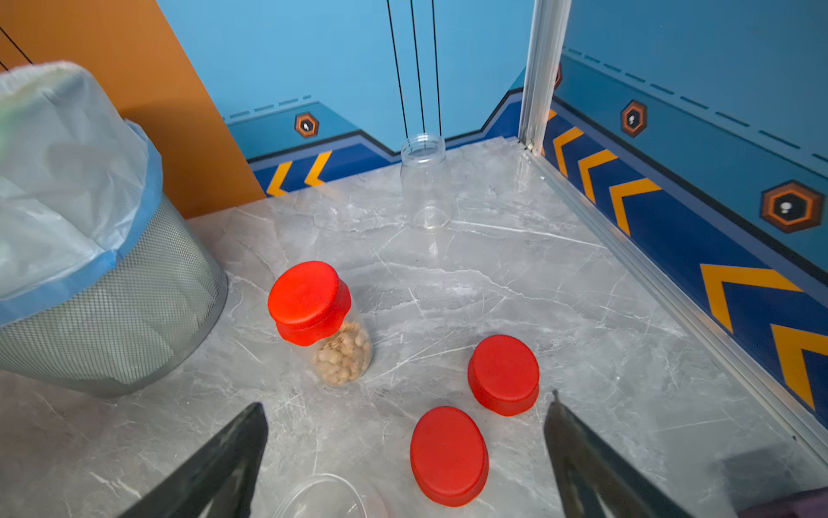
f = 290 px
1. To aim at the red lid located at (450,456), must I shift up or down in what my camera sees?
down
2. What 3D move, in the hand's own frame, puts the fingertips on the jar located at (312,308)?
8.0 cm to the left; 6.0 cm down; 13.6 cm forward
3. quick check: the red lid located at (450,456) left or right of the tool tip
right
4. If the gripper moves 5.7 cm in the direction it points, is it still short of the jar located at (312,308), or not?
yep
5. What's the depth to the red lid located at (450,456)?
about 25.0 cm
